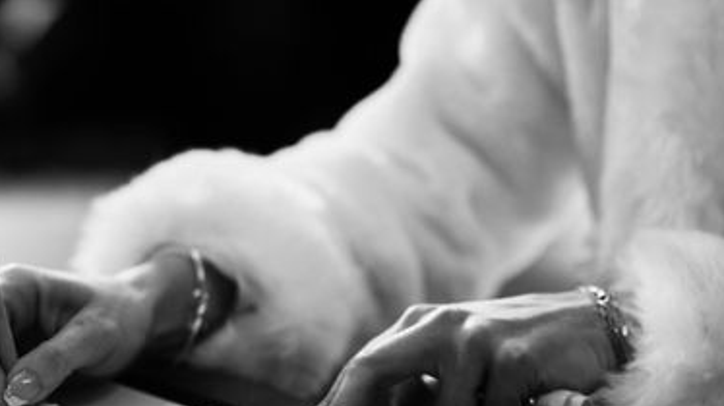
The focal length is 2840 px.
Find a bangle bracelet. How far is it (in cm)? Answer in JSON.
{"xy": [198, 306], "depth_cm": 143.4}
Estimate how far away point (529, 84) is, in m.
1.56
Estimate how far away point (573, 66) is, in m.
1.52
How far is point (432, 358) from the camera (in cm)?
132.3
